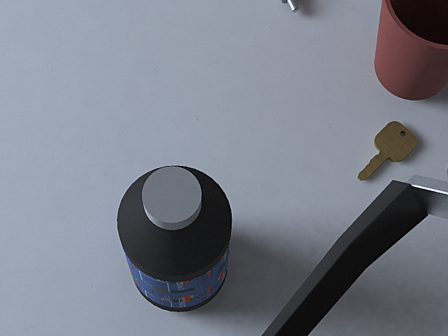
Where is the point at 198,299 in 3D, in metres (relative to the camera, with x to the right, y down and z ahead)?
(-0.016, 0.081, 0.574)

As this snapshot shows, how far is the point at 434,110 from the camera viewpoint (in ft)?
2.131

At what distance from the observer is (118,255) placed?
611mm

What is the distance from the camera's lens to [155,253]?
49.3cm

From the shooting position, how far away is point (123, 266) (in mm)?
609

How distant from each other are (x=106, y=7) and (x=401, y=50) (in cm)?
21.9

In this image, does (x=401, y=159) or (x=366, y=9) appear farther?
(x=366, y=9)

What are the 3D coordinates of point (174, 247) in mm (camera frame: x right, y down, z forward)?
(-26, 42, 489)

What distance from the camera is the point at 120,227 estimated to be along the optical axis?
508 mm

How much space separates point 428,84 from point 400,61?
3.2 cm

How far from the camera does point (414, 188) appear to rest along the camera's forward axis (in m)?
0.357

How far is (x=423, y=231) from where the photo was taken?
0.620m

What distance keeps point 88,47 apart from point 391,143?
0.223 metres

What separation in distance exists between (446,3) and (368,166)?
121 millimetres

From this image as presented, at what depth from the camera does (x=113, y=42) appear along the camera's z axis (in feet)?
2.174

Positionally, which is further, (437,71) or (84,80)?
(84,80)

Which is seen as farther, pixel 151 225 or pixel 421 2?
pixel 421 2

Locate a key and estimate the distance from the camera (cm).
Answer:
[390,147], 63.6 cm
